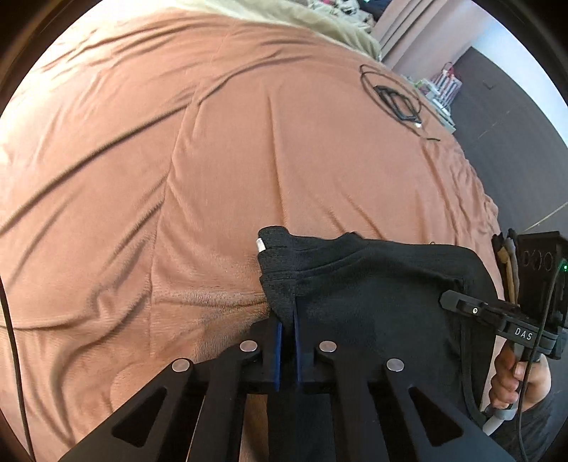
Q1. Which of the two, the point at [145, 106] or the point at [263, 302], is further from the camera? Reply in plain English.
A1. When the point at [145, 106] and the point at [263, 302] are compared by camera distance, the farther is the point at [145, 106].

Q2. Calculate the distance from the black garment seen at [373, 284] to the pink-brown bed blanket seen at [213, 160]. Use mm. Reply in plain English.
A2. The straight-line distance between the black garment seen at [373, 284] and the pink-brown bed blanket seen at [213, 160] is 157 mm.

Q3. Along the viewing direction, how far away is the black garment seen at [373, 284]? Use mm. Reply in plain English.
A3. The black garment seen at [373, 284] lies at roughly 153 mm from the camera.

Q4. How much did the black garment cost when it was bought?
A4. The photo can't tell you what the black garment cost.

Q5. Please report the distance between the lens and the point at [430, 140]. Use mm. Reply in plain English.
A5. In this image, the depth of the point at [430, 140] is roughly 403 mm.

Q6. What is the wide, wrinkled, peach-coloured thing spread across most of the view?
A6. It is a piece of fabric that looks like a bed blanket or cover.

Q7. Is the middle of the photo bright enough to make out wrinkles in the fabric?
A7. Yes, the light is good enough to see the wrinkles clearly.

